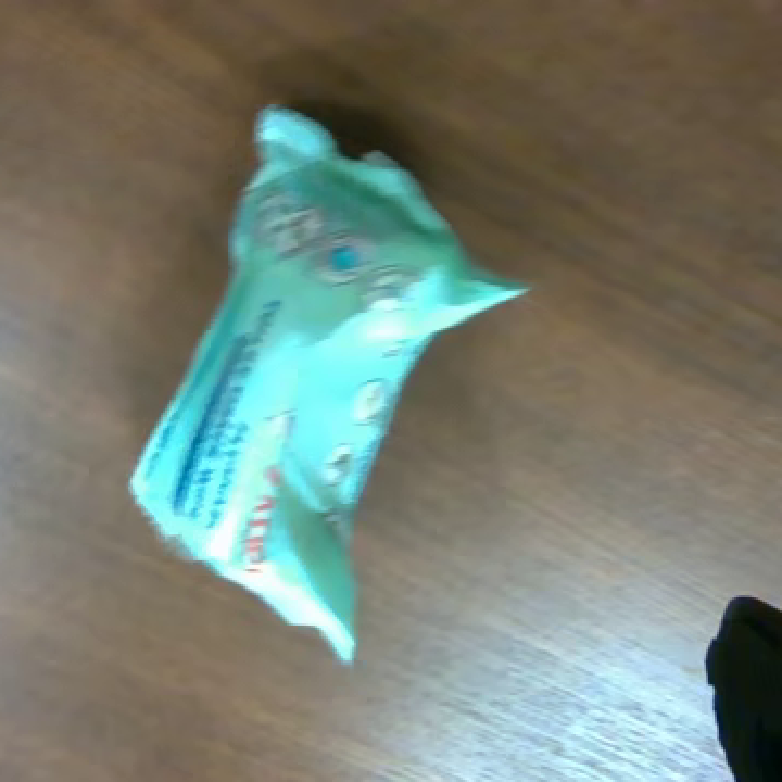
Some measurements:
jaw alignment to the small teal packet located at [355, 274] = left 2 millimetres, up 29 millimetres
